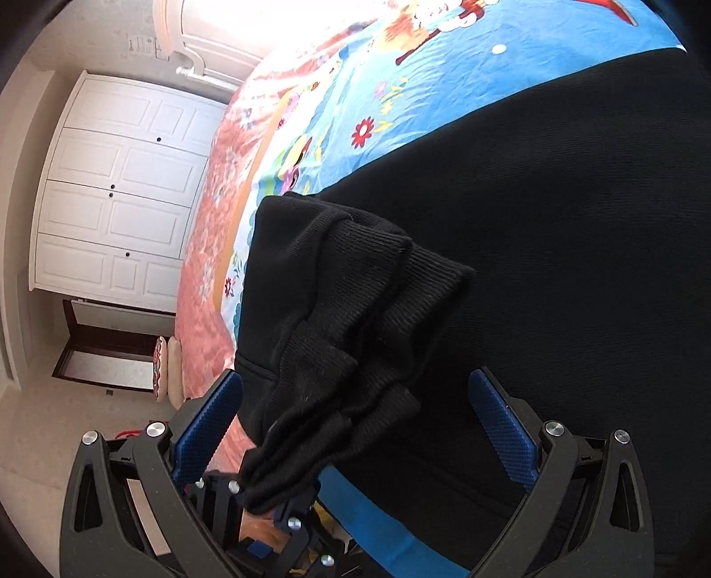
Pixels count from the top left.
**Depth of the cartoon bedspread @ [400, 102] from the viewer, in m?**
0.203 m

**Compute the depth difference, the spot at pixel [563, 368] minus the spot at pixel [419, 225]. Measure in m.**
-0.064 m

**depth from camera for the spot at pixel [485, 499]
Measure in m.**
0.092 m

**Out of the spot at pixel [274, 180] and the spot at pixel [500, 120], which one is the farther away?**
the spot at pixel [274, 180]

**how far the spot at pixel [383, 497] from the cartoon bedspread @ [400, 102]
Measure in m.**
0.309 m

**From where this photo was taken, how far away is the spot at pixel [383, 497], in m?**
0.135 m

